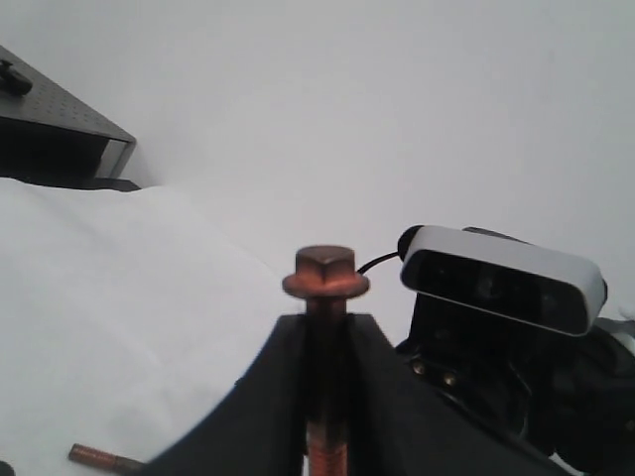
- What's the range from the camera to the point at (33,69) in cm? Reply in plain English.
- Maybe 89.1 cm.
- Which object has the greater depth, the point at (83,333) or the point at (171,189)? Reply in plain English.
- The point at (171,189) is the farther one.
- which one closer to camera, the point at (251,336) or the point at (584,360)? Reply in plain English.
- I'd say the point at (584,360).
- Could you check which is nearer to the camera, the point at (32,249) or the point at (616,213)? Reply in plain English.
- The point at (32,249) is closest.
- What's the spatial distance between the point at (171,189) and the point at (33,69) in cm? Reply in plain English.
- Just about 34.8 cm.
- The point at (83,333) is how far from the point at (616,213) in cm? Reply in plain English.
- Approximately 63.5 cm.
